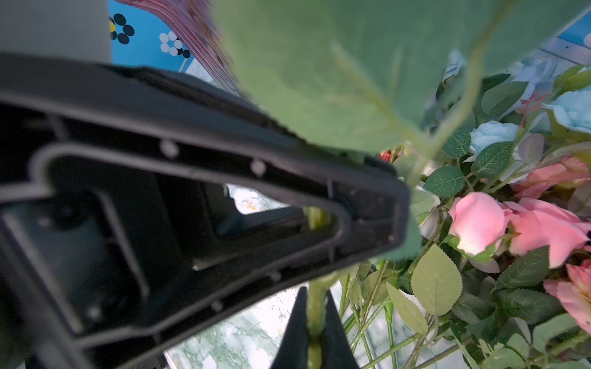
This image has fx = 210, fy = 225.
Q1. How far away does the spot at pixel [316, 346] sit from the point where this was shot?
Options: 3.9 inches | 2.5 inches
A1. 2.5 inches

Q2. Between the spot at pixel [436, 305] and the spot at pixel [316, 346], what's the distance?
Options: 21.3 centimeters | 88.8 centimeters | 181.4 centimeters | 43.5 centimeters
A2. 21.3 centimeters

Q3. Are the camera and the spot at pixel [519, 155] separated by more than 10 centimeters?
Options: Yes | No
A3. Yes

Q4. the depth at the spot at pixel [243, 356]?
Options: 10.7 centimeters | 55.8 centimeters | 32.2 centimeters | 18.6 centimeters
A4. 32.2 centimeters

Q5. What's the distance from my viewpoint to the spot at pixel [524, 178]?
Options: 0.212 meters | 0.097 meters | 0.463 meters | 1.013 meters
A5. 0.212 meters

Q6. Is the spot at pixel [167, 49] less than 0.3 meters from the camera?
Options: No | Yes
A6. No

